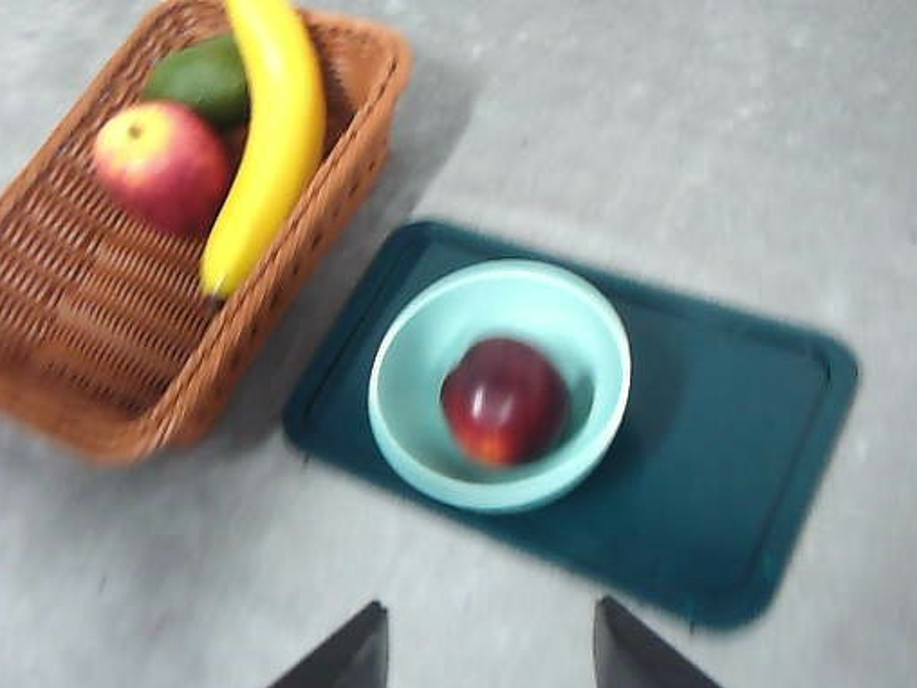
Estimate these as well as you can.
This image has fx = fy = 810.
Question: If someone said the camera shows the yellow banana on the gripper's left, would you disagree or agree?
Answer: agree

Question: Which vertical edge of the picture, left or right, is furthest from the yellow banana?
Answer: right

